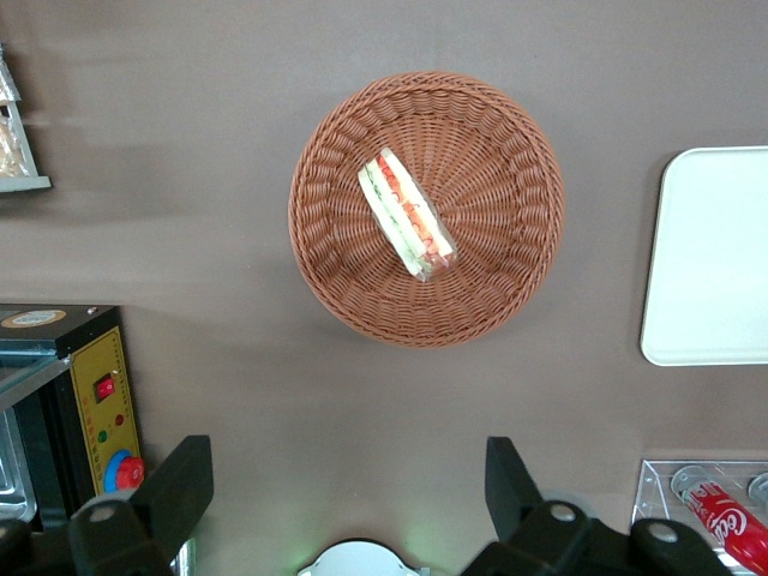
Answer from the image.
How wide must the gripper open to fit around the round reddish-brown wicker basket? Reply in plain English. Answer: It's about 29.0 centimeters across.
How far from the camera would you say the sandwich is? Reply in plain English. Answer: The sandwich sits about 45.2 centimeters away.
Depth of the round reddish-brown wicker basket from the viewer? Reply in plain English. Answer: 53.9 centimeters, roughly.
